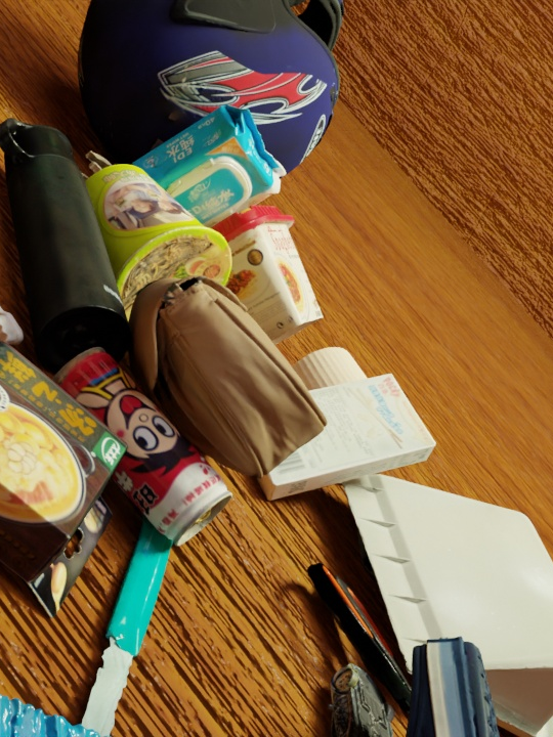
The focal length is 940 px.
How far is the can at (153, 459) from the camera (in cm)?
61.4
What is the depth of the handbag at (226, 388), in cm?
67.7
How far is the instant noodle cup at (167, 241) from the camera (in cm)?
80.6
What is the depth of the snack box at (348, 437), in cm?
80.6
